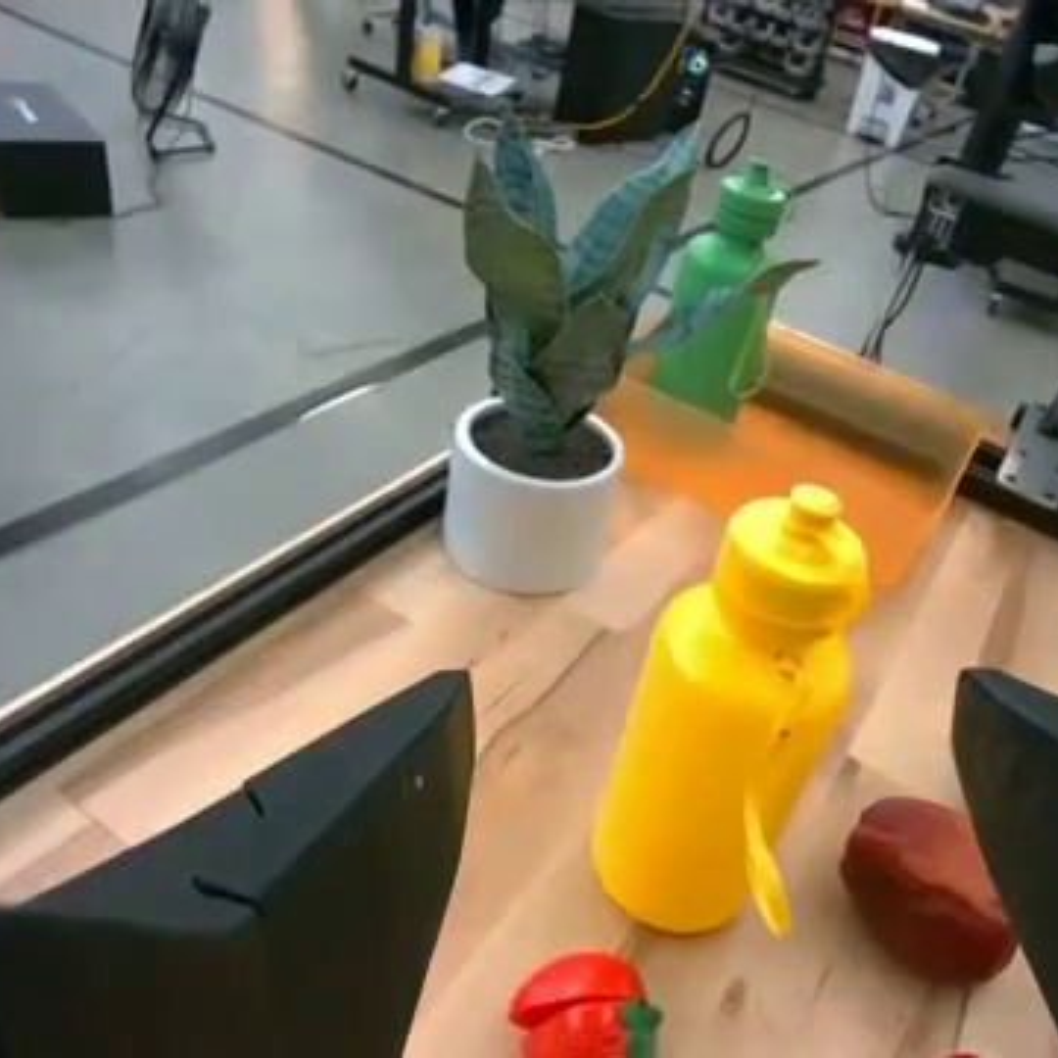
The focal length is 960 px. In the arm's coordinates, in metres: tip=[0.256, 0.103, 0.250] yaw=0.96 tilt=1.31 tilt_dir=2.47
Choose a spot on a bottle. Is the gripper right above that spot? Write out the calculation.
Bottle: pixel (739, 703)
Going straight down, the gripper lands: below the image
Gap right in the image ~ 0.052 m
Gap up in the image ~ 0.142 m
Image right, in the arm's axes = (cos(yaw), sin(yaw)) = (cos(0.96), sin(0.96)) = (0.574, 0.819)
Image up, in the arm's axes = (-sin(yaw), cos(yaw)) = (-0.819, 0.574)
Move = gap right * image right + gap up * image up = 0.052 * (0.574, 0.819) + 0.142 * (-0.819, 0.574) = (-0.086, 0.124) m
New position = tip + move = (0.256, 0.103) + (-0.086, 0.124) = (0.170, 0.227) m
Length of the move = sqrt((-0.086)**2 + 0.124**2) = 0.151 m
Lined up (within 0.02 m)? 0.151 >= 0.02, so no
